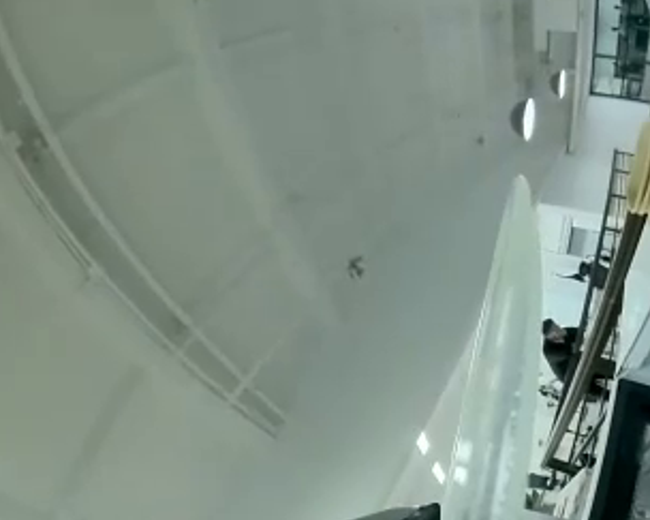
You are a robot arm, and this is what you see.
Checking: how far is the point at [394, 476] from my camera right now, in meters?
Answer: About 2.263 m
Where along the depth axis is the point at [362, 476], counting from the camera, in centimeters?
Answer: About 236.6 cm
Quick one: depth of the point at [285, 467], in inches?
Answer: About 107.9 in
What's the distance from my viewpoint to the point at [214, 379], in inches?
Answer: About 100.9 in
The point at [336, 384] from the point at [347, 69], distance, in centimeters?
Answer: About 289.4 cm
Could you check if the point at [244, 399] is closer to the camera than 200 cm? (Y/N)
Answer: N
